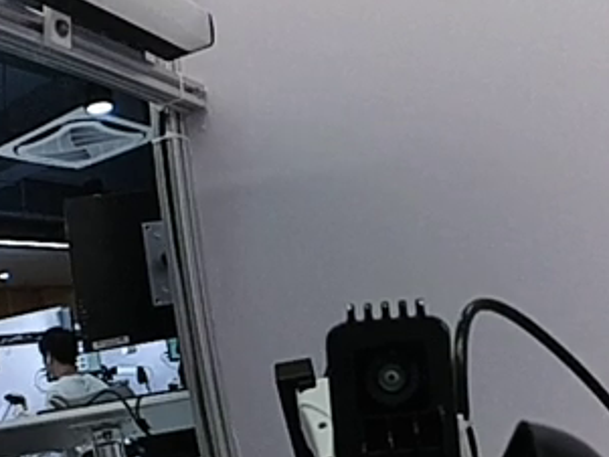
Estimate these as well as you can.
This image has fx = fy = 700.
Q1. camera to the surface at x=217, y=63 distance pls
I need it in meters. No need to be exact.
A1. Roughly 0.79 meters from the viewpoint.

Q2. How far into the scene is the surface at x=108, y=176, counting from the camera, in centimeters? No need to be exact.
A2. Depth: 482 centimeters.

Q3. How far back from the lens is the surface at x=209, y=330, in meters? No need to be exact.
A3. Roughly 0.77 meters.

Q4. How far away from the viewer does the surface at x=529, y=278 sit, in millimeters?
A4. Approximately 628 millimeters.

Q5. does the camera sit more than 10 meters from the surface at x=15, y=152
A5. no

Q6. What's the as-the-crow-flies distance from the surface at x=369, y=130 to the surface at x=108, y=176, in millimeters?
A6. They're about 4375 millimeters apart.

